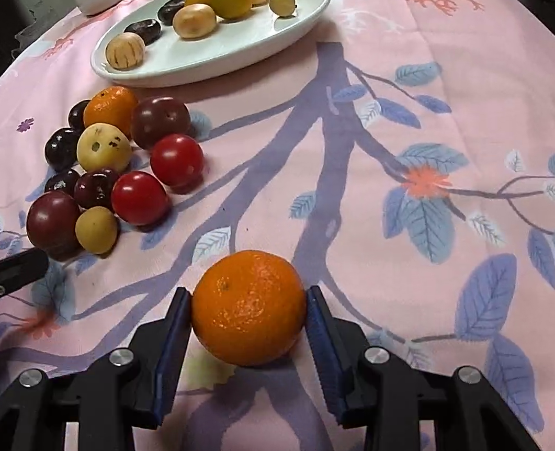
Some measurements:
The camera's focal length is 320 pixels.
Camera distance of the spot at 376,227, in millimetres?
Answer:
151 millimetres.
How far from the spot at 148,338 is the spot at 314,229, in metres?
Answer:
0.098 metres.
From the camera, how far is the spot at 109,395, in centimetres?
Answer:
5.8 centimetres.
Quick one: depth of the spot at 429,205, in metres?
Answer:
0.150 metres.
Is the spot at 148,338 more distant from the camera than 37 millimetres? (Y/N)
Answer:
Y.
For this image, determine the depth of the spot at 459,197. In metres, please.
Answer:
0.149 metres.
